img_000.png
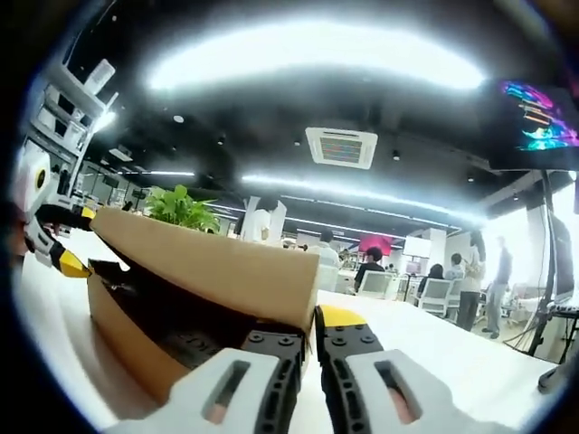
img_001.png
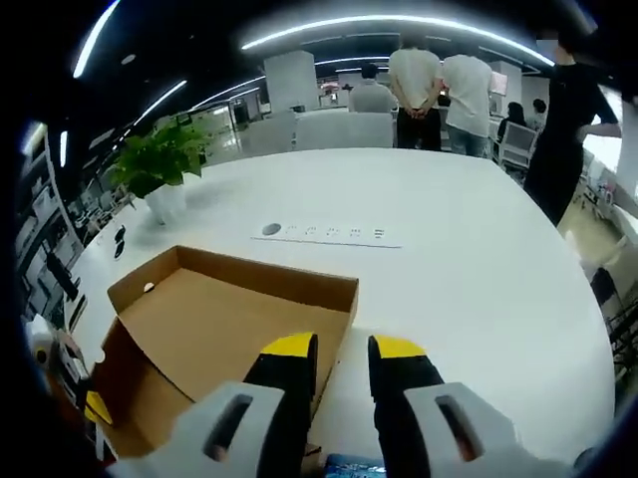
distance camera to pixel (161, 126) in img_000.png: 248 centimetres
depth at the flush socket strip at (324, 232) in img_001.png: 39 centimetres
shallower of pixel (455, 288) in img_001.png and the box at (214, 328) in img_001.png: the box at (214, 328) in img_001.png
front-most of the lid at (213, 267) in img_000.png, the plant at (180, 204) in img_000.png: the lid
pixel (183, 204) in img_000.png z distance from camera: 65 centimetres
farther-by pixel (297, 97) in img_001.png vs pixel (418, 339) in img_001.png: 391 centimetres
